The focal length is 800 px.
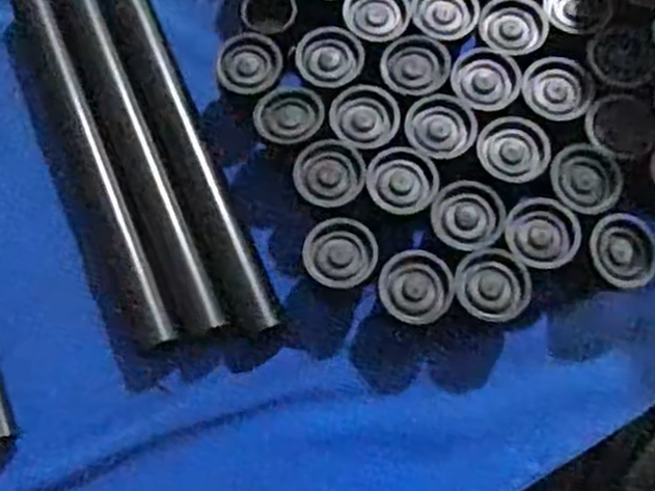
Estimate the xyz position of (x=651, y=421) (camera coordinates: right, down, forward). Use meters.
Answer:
(0.192, 0.105, 0.492)

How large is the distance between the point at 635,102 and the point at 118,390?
298 millimetres

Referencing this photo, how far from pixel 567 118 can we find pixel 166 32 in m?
0.218

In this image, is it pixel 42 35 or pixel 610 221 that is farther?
pixel 42 35

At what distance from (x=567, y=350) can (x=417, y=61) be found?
165 mm

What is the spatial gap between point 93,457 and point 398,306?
0.166 meters

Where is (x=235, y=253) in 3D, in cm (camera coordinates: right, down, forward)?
(-4.7, 0.4, 40.2)

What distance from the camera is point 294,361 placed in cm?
40.0

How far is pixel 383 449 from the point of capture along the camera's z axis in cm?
39.2

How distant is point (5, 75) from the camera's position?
1.459ft

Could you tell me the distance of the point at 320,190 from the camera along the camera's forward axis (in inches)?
15.79

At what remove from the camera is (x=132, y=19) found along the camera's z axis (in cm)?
44.2

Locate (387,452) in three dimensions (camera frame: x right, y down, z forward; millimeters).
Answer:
(29, 101, 392)

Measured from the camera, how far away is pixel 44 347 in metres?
0.393

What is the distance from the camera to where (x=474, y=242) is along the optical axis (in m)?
0.393

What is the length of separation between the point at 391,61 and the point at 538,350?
0.542 feet

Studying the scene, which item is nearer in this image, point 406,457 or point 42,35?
point 406,457

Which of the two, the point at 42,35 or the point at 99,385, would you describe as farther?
the point at 42,35

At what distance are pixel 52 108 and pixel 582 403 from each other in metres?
0.316

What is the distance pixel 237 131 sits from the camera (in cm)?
43.7

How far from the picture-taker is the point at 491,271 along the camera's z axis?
390 mm
